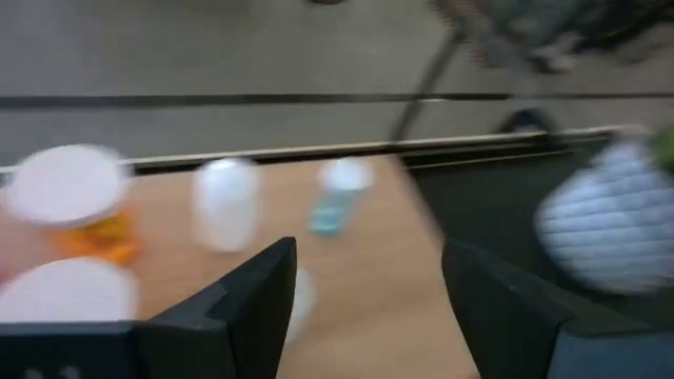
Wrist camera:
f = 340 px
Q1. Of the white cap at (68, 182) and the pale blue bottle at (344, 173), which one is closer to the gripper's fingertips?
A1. the pale blue bottle

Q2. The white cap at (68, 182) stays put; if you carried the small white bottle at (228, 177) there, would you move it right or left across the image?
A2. left

